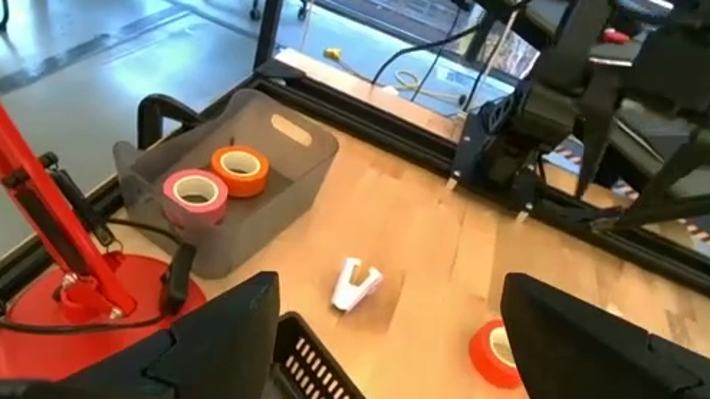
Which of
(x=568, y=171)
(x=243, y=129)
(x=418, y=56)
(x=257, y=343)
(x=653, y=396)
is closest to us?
(x=653, y=396)

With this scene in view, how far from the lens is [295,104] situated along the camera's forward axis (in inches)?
26.71

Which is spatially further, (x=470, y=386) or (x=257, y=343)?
(x=470, y=386)

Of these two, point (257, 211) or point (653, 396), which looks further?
point (257, 211)

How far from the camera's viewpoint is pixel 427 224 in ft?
1.91

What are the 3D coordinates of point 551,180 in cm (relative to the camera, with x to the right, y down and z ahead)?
(30.9, -3.0, 73.9)

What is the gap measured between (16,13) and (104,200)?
244.6 cm

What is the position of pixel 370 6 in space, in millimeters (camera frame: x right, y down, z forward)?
(106, -1380, 3355)

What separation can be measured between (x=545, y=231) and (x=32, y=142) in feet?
5.73

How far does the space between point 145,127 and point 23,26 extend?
218.4cm

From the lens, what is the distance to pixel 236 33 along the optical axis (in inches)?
107.19

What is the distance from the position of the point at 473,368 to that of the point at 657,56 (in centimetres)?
30.0

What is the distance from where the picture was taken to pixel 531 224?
64.9cm

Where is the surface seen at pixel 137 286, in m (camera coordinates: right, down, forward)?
(-0.172, 0.069, 0.360)

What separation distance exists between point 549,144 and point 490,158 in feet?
0.26

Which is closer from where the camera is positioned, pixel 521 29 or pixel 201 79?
pixel 521 29

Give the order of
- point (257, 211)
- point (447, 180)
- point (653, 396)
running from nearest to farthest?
point (653, 396) → point (257, 211) → point (447, 180)

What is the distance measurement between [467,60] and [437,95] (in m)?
0.66

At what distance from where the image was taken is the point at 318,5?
3.36 metres

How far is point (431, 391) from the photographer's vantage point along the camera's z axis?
1.345 feet

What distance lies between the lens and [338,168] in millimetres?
611

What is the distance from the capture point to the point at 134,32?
2.42 meters

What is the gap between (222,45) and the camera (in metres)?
2.58
